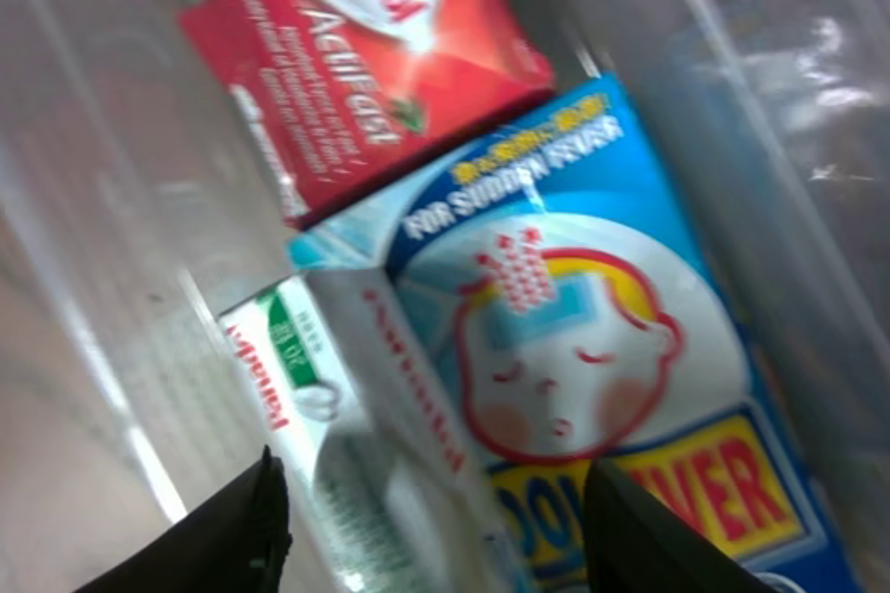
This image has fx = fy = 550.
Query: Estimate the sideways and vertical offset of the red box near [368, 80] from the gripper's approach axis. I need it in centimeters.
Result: left: 1.7 centimeters and up: 6.4 centimeters
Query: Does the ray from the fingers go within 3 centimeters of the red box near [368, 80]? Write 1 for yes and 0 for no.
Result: 0
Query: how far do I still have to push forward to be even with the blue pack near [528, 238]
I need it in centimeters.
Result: about 6.8 centimeters
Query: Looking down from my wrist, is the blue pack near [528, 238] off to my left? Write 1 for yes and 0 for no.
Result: 0
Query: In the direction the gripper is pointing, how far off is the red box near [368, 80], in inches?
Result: about 3.1 inches
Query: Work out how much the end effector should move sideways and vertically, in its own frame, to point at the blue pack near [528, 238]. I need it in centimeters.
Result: right: 2.4 centimeters and up: 2.6 centimeters
